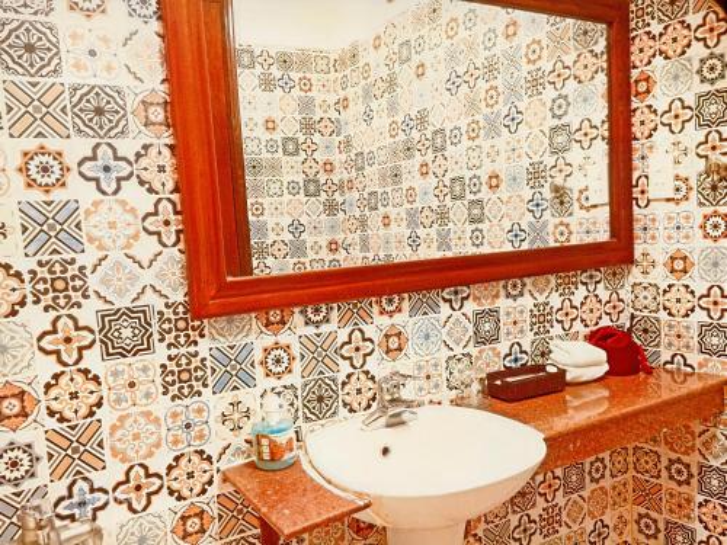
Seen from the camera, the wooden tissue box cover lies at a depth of 2.14 m.
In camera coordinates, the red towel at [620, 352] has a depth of 2.33 m.
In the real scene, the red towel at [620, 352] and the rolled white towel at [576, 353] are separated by 0.16 m, point to point.
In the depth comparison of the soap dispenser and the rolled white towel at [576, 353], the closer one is the soap dispenser.
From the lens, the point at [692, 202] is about 2.30 m away.
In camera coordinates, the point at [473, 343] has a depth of 2.20 m.
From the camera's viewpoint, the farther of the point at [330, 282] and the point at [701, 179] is the point at [701, 179].
